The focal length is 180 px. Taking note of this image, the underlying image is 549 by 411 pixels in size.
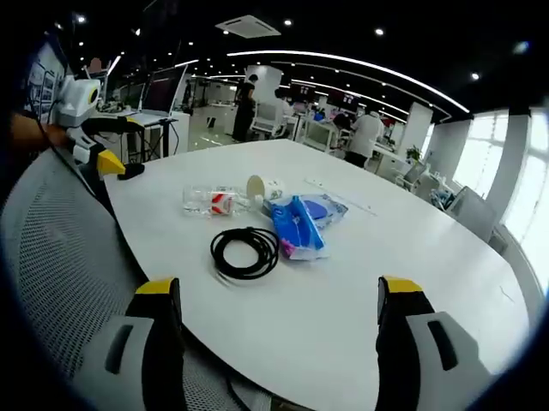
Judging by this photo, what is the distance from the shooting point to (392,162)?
2613 millimetres

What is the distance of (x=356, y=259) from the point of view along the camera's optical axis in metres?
0.35

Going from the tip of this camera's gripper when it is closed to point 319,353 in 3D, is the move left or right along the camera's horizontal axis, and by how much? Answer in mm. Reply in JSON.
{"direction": "right", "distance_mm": 42}

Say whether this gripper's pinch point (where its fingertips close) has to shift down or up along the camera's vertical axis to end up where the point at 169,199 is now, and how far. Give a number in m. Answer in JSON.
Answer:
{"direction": "up", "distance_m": 0.062}

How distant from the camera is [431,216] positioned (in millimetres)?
700

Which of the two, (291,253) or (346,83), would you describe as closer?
(291,253)

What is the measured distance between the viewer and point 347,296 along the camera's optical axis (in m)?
0.26

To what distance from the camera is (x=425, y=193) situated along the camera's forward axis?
2262mm

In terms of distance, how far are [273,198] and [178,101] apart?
6131 millimetres

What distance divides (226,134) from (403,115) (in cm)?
554.8

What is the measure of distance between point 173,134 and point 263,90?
14.989ft

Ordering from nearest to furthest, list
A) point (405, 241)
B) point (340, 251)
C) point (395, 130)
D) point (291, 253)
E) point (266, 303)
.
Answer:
point (266, 303) < point (291, 253) < point (340, 251) < point (405, 241) < point (395, 130)

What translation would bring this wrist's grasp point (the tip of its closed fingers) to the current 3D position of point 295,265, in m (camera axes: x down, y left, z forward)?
(0.057, -0.019, 0.178)

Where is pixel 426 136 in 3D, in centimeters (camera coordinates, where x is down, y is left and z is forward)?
(-194.3, -442.2, 377.5)

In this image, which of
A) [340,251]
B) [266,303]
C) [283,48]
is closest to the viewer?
[266,303]

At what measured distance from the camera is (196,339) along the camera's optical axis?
157mm

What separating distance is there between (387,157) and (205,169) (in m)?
3.04

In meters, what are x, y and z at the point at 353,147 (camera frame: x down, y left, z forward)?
(-0.827, -1.157, 2.518)

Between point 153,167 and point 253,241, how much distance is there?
461mm

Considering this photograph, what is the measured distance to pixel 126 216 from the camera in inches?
11.47

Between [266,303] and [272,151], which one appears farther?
[272,151]

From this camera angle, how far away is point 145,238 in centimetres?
26.4

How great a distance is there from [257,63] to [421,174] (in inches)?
232.43

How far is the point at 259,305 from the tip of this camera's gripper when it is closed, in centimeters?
13.7

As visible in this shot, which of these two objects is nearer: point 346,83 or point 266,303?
point 266,303

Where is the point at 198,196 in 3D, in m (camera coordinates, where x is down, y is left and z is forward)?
(-0.011, 0.165, 0.353)

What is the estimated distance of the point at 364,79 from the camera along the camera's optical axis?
13.913 feet
